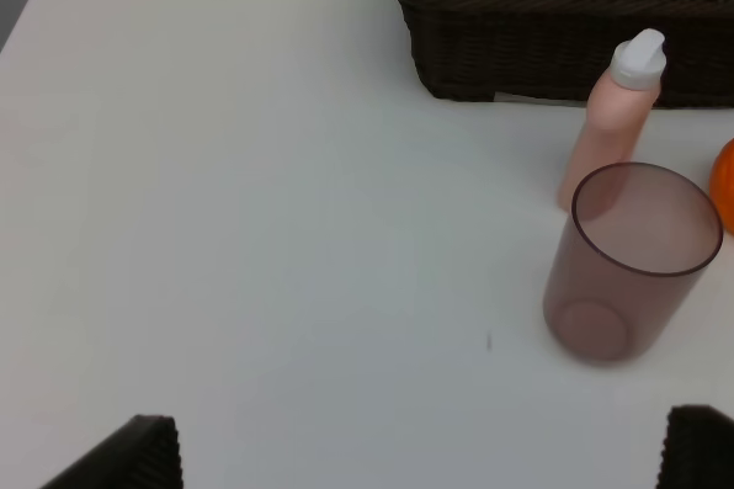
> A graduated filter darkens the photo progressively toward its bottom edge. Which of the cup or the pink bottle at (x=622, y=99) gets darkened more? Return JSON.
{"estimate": "the cup"}
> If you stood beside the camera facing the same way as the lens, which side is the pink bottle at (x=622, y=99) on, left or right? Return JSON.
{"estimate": "right"}
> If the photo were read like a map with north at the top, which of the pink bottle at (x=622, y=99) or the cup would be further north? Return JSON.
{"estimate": "the pink bottle"}
